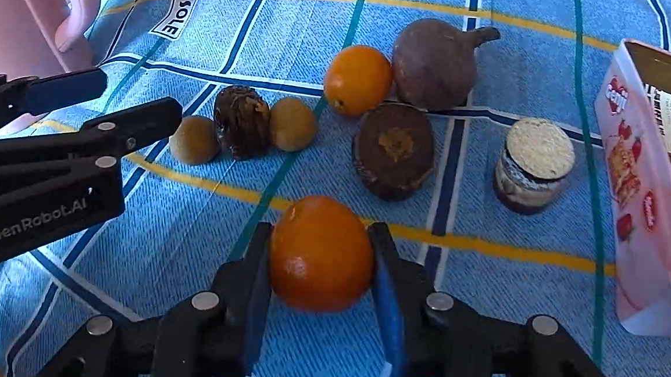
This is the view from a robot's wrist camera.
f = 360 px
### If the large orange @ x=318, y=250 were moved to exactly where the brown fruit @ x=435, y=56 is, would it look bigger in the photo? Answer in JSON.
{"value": "no"}

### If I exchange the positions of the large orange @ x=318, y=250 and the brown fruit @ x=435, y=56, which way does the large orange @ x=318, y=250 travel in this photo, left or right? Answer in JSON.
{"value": "right"}

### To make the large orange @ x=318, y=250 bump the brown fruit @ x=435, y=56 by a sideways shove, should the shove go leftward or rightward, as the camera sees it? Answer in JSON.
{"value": "rightward"}

